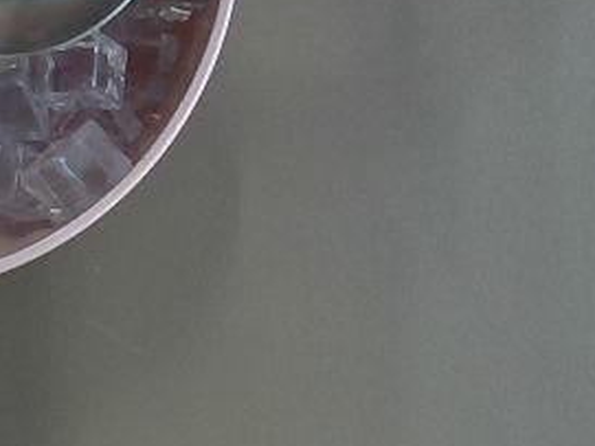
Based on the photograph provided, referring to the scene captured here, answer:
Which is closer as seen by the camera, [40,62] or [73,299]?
[40,62]

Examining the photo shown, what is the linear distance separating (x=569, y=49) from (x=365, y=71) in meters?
0.07

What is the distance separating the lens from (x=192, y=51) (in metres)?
0.31

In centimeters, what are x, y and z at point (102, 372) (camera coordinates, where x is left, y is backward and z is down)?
(7.2, -36.7, 5.5)

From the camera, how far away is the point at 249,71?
385 mm

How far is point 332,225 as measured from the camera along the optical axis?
382mm

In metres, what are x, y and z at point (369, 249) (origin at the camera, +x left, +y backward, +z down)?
(-0.026, -0.383, 0.010)

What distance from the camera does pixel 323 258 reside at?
1.248 feet

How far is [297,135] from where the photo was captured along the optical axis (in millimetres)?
384

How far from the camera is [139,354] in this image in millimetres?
369

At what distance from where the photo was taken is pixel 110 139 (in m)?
0.31

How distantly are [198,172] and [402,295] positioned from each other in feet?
0.29

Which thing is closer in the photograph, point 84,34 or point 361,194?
point 84,34

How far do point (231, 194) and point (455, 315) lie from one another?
93mm

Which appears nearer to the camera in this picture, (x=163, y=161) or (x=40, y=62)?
(x=40, y=62)

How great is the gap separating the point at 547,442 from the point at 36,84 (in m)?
0.22

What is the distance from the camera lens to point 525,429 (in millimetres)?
382

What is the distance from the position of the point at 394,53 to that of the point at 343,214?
62 mm

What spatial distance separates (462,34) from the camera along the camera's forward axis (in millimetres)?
395

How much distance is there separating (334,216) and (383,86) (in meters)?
0.05

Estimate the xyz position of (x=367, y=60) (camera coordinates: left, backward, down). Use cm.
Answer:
(-2.5, -39.0, -5.9)
